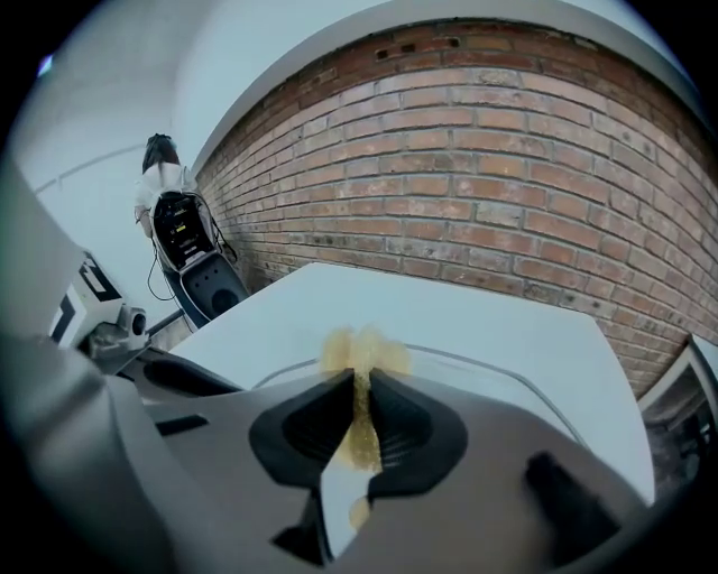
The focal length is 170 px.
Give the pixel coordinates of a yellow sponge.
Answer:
(361, 351)

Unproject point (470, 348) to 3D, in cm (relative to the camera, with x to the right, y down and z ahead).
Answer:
(16.7, 9.2, 22.1)

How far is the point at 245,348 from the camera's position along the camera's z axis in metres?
0.251

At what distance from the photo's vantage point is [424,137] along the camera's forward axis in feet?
1.076

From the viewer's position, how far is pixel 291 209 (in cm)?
67.7

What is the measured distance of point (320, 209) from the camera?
0.599 metres

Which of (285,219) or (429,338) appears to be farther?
(285,219)

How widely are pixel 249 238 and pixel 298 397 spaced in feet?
4.034

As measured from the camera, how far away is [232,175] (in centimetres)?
80.3

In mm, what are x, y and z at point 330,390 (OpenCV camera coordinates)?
(-16, 54, 80)

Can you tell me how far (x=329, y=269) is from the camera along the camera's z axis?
500mm

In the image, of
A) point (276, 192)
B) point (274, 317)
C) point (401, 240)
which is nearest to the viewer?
point (274, 317)

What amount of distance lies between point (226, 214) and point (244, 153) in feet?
1.949

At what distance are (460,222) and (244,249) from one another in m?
1.348

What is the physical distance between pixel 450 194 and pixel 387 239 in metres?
0.224

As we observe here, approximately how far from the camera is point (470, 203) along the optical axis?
13.90 inches

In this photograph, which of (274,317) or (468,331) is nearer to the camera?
(468,331)

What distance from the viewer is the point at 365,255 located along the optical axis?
593 millimetres
